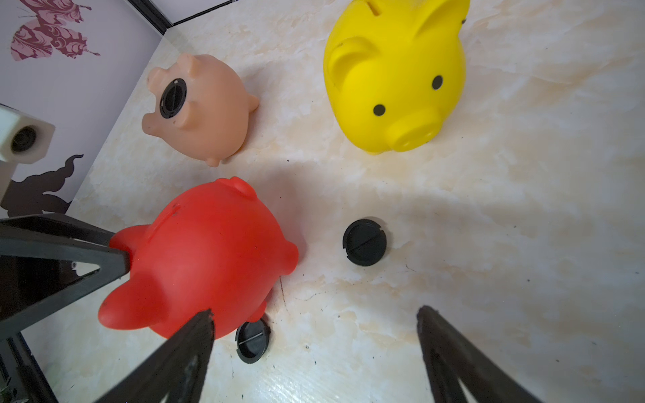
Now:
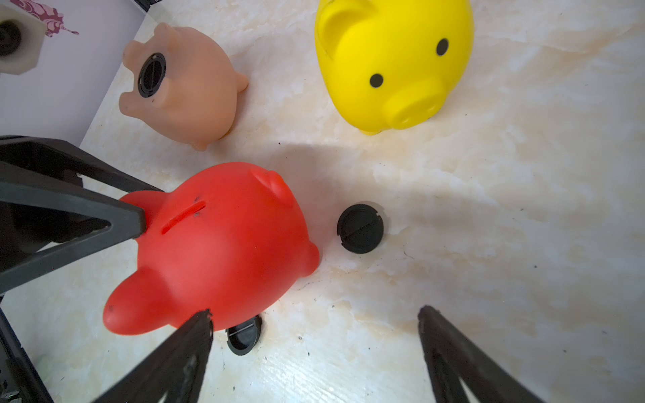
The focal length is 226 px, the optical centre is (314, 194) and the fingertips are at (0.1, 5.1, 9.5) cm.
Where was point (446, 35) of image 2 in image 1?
[440, 72]
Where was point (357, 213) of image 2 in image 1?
[361, 227]
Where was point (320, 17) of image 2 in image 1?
[330, 57]
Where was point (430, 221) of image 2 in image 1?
[430, 236]
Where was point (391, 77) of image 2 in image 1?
[392, 107]
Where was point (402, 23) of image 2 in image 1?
[402, 62]
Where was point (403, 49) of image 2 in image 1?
[402, 84]
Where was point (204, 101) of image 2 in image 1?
[219, 122]
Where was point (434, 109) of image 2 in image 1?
[432, 134]
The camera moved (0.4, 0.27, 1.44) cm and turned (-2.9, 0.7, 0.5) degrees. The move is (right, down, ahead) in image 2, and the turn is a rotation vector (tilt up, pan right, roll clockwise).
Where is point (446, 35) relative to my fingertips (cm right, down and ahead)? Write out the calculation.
Same point in image 1: (440, 72)
Lens distortion: small
Without the rotation = (440, 72) rotated by (2.9, -0.7, -0.5) degrees = (439, 57)
Shift in y = 57 − 35 = 22 px
Pixels from centre = 57 − 194 = -137 px
Depth = (focal length × move down − pixels from centre × move ahead) ÷ shift = (226 × 0.27 − (-137) × 1.44) ÷ 22 = (61.02 − (-197.28)) ÷ 22 = 258.3 ÷ 22 = 11.7 cm
Right of the camera ≈ 6.9 cm
Down from the camera ≈ -7.7 cm
Offset = (right, down, depth) − fingertips = (6.9, -7.7, 11.7) − (0.1, 5.1, 9.5) = (6.8, -12.8, 2.2) cm
Would the fingertips close on that exact spot? no
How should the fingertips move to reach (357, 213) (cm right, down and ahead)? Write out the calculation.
Same point in image 1: (361, 227)
Lens distortion: small
Without the rotation = (361, 227) rotated by (2.9, -0.7, -0.5) degrees = (358, 215)
Shift in y = 215 − 213 = 2 px, too small to triangulate
Estimated depth ≈ 19.0 cm
Right of the camera = (x − centre x) × depth ÷ focal length = (357 − 314) × 19.0 ÷ 226 = 3.6 cm
Down from the camera = (y − centre y) × depth ÷ focal length = (213 − 194) × 19.0 ÷ 226 = 1.6 cm
Offset = (right, down, depth) − fingertips = (3.6, 1.6, 19.0) − (0.1, 5.1, 9.5) = (3.5, -3.5, 9.5) cm
Would the fingertips close on that exact spot? no
